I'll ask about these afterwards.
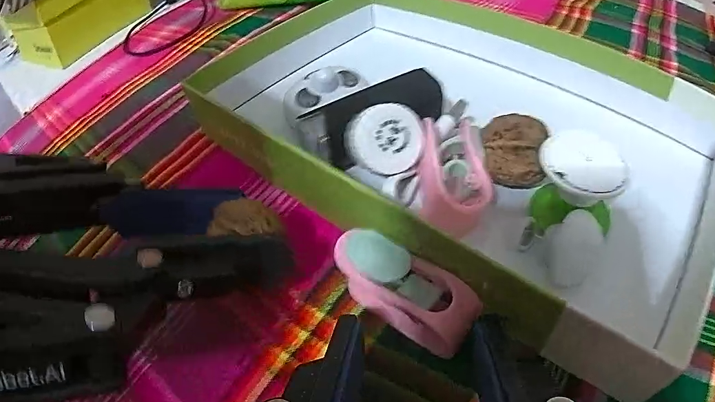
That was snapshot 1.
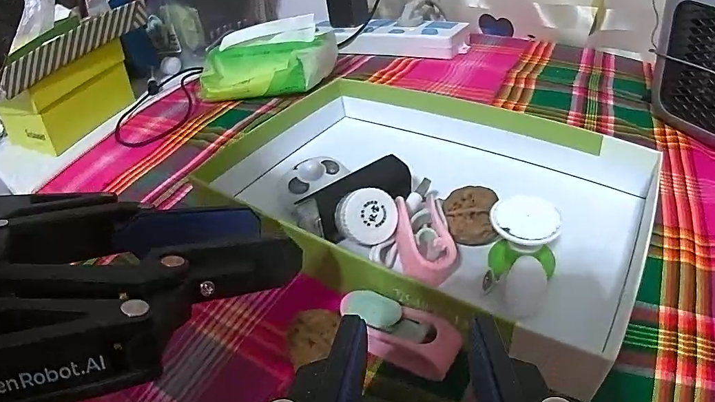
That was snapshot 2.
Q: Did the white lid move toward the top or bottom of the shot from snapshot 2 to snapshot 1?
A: Top
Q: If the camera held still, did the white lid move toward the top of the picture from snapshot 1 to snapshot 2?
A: No
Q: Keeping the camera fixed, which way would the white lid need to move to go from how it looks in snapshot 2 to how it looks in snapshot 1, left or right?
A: Left
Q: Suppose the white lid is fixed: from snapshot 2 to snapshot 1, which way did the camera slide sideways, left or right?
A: Right
